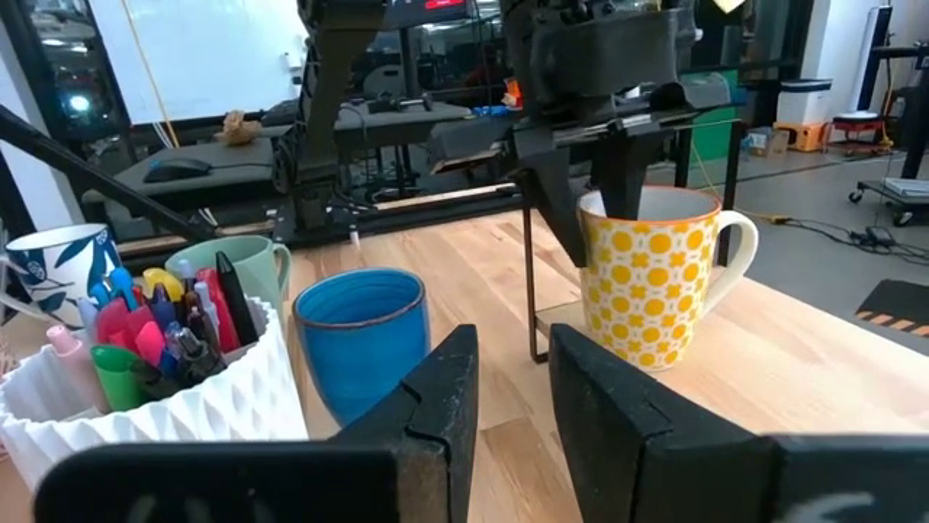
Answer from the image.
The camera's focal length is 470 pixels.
Operator: closest to fingertips? the handle at (743, 252) / the yellow-dotted mug at (649, 291)
Robot: the yellow-dotted mug
